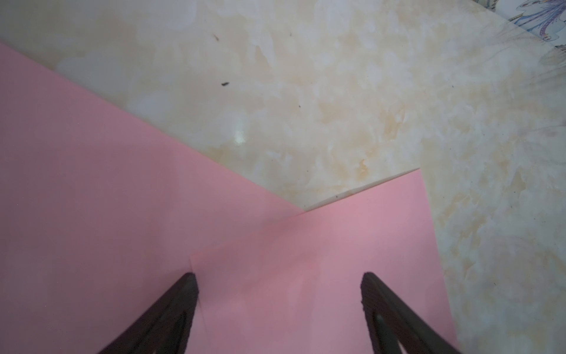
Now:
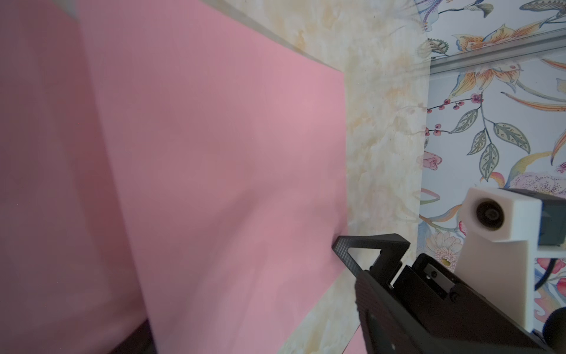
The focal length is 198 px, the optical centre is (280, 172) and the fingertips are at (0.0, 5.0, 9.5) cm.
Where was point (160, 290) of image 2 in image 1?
out of view
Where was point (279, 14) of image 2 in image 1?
[339, 161]
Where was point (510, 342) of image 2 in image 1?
out of view
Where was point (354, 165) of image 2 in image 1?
[453, 262]
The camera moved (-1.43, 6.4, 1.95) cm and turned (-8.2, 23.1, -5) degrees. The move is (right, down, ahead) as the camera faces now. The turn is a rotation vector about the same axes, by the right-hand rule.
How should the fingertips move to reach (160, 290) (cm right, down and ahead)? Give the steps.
In image 1: out of view, so can't triangulate
Depth: about 8.4 cm
Right of the camera: about -5.1 cm
Down from the camera: about 4.7 cm
From the fingertips = (right, down, depth) - fingertips = (-5.1, 4.7, 8.4) - (0.0, 5.0, 9.5) = (-5.1, -0.3, -1.1) cm
Is that point where the fingertips would close? no
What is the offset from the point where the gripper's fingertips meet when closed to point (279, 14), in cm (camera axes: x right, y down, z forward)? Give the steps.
In image 1: (339, 161)
Lens distortion: small
With the camera's turn undone = (339, 161) rotated by (8.2, -23.1, 5) degrees = (260, 134)
Parallax in y = 134 - 14 = 120 px
Pixels from centre = 134 - 172 = -38 px
Depth = (focal length * move down - pixels from centre * move ahead) / parallax = (198 * 6.4 - (-38) * 1.95) / 120 = (1267.2 - (-74.1)) / 120 = 1341.3 / 120 = 11.2 cm
Right of the camera: about 0.0 cm
Down from the camera: about -8.4 cm
From the fingertips = (right, down, depth) - fingertips = (0.0, -8.4, 11.2) - (0.0, 5.0, 9.5) = (0.0, -13.4, 1.7) cm
Is that point where the fingertips would close? no
